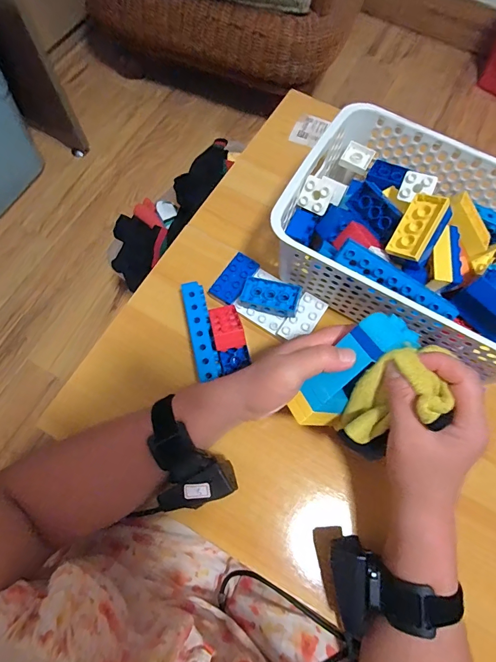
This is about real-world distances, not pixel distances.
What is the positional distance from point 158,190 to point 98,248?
26.4 centimetres

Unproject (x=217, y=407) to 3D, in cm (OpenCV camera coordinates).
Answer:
(-2.7, 6.8, 32.7)

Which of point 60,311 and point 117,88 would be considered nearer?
point 60,311

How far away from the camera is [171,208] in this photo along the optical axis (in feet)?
2.367

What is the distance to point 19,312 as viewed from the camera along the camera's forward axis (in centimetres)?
95.4

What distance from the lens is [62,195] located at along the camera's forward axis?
1.078 m

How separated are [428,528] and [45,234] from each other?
1.115m

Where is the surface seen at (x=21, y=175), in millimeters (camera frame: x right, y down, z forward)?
(-651, -447, 1052)

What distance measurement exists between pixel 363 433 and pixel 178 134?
118.6cm

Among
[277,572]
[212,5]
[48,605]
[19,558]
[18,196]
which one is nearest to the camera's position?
[48,605]

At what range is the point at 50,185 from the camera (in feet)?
3.546

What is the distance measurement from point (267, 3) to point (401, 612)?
1197mm

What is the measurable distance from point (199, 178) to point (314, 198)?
1.361 feet

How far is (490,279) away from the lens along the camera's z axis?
13.69 inches

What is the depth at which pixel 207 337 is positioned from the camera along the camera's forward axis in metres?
0.398

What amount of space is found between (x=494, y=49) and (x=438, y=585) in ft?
5.638

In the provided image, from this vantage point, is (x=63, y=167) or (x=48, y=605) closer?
(x=48, y=605)

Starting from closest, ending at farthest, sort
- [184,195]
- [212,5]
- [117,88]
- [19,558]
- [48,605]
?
[48,605] < [19,558] < [184,195] < [212,5] < [117,88]

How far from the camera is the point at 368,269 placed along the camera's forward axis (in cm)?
34.7

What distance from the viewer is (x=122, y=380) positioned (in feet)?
1.382

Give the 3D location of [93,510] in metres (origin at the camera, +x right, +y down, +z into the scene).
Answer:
(-0.141, 0.163, 0.335)

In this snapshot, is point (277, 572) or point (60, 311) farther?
point (60, 311)

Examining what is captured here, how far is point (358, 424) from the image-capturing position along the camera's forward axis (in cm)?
31.1
